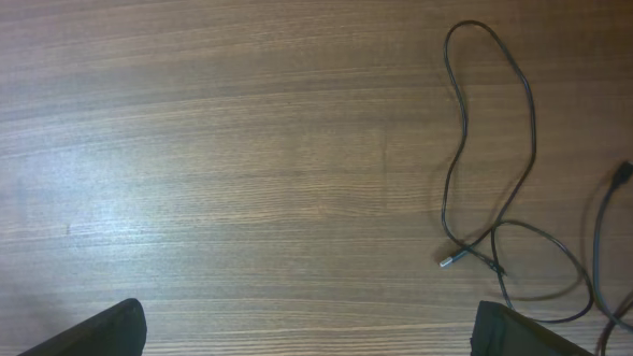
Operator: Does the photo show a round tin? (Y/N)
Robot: N
Operator: What is the fingertip distance to the silver plug?
Robot: 319 mm
